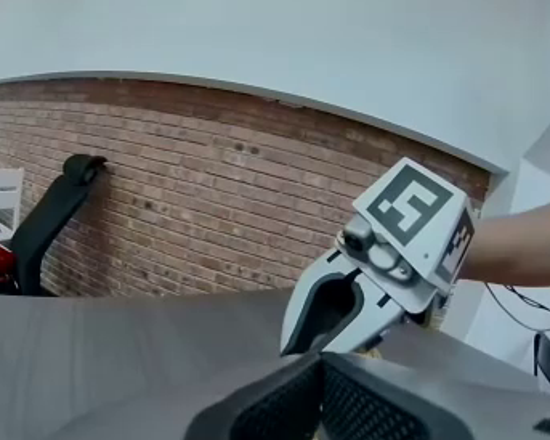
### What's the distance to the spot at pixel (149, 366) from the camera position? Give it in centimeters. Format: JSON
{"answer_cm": 33.8}

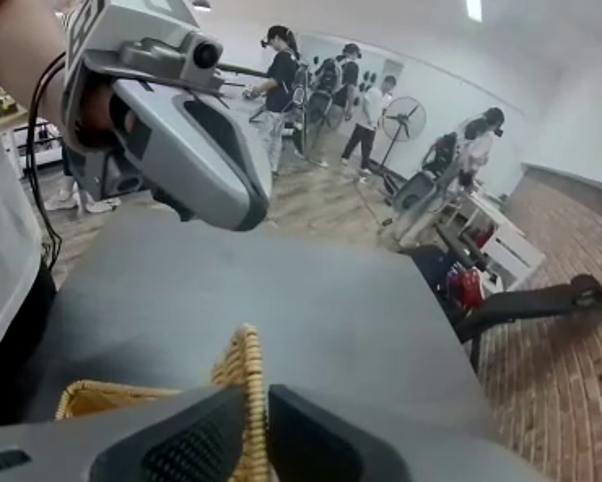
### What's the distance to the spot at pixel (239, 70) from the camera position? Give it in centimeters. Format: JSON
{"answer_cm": 335.7}

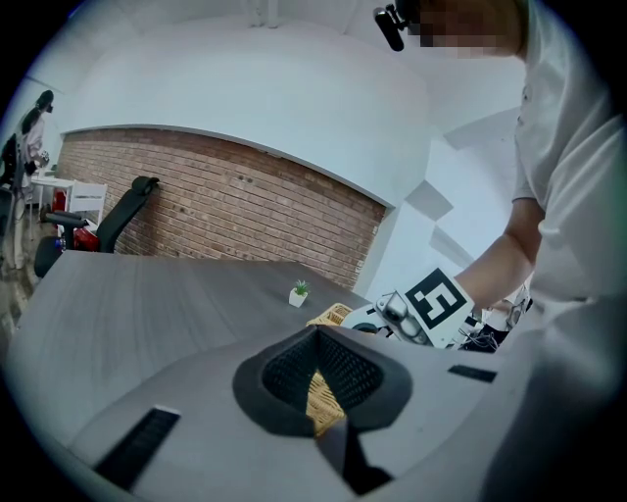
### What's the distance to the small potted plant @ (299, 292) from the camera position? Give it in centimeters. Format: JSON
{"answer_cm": 50.9}

